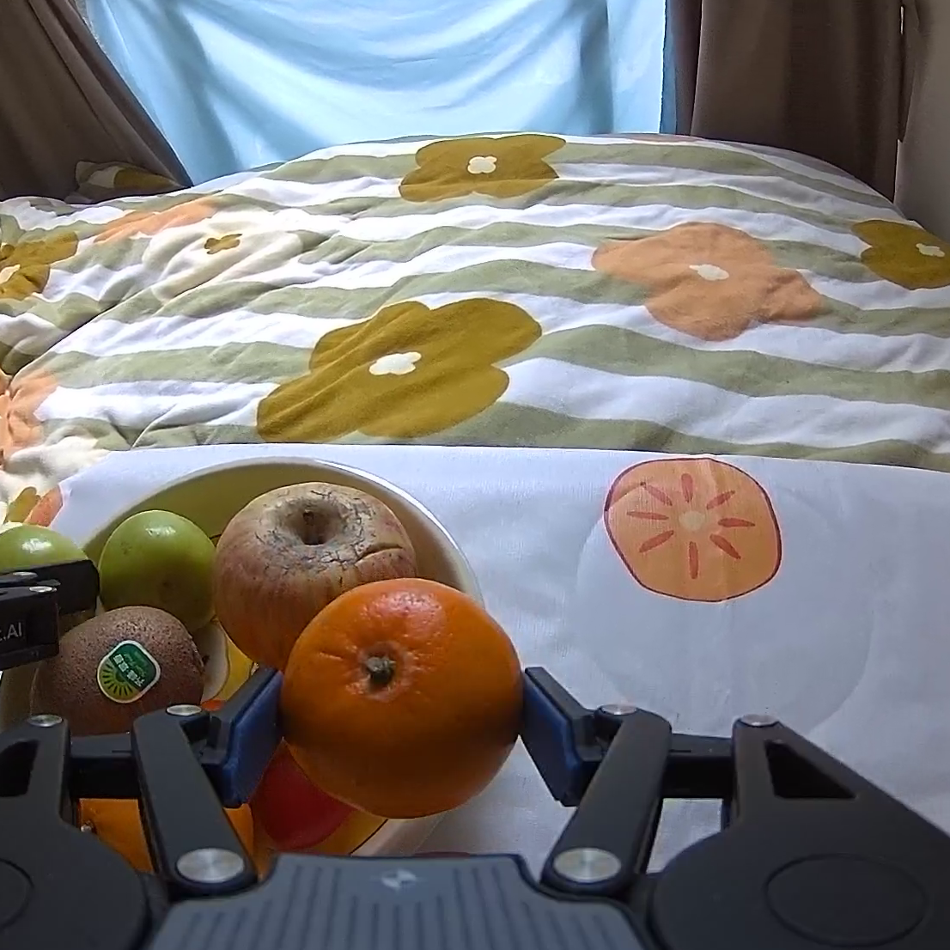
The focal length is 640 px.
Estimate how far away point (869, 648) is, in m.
0.205
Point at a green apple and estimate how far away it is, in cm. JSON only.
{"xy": [155, 560], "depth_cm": 23.5}
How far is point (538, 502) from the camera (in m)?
0.282
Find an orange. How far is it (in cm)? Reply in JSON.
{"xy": [404, 680], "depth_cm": 11.7}
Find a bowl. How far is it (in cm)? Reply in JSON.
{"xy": [213, 494], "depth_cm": 28.0}
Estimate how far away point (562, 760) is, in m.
0.099
